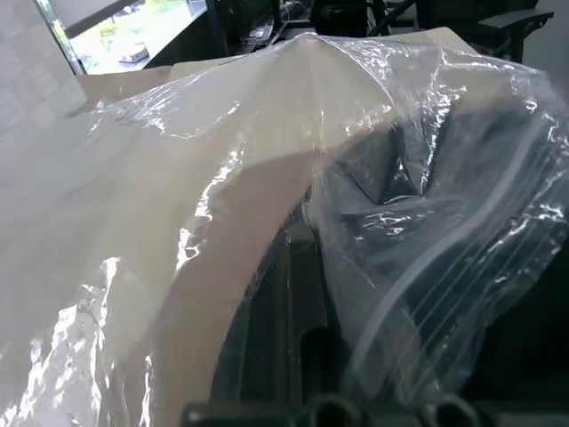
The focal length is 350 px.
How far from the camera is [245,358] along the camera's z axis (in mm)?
62

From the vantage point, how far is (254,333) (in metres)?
0.065

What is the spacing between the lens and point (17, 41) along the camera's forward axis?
10.77 inches

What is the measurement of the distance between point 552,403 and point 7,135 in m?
0.326

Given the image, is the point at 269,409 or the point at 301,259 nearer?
the point at 269,409

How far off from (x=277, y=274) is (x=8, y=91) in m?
0.298

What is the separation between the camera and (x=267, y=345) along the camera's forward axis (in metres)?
0.062

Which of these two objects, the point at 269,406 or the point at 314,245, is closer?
the point at 269,406

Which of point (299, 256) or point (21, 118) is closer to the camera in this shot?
point (299, 256)

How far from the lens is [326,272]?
78 mm

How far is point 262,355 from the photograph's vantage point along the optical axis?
0.201 ft

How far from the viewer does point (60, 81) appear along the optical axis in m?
0.313

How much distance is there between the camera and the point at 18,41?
27.4 centimetres

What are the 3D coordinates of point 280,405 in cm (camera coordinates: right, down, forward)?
(-0.1, 2.9, 5.2)

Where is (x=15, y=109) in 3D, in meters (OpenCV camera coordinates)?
(-0.205, -0.081, 0.263)

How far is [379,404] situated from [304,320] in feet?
0.061

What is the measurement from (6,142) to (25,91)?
0.180 ft
